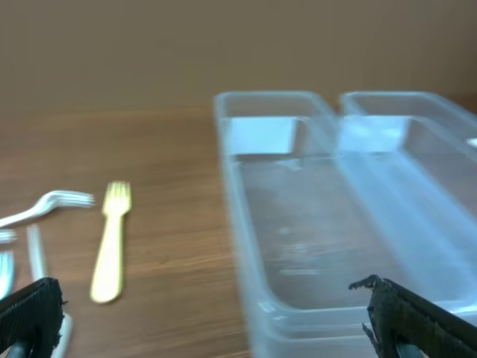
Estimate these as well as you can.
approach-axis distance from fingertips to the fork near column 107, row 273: 6.3 in.
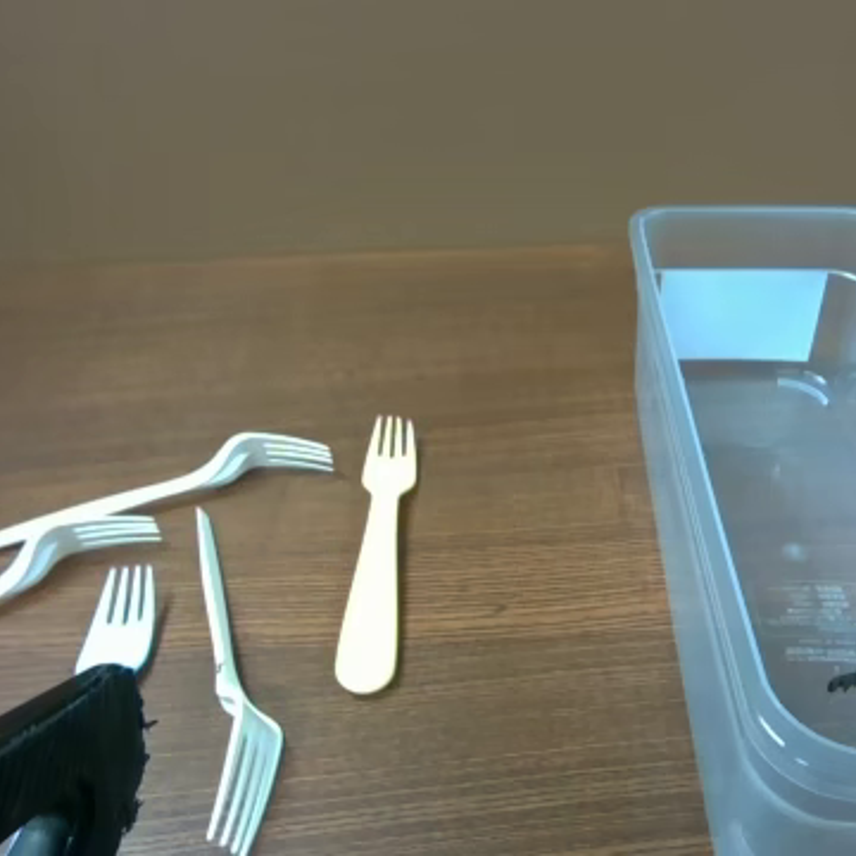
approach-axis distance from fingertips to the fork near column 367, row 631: 6.7 in.
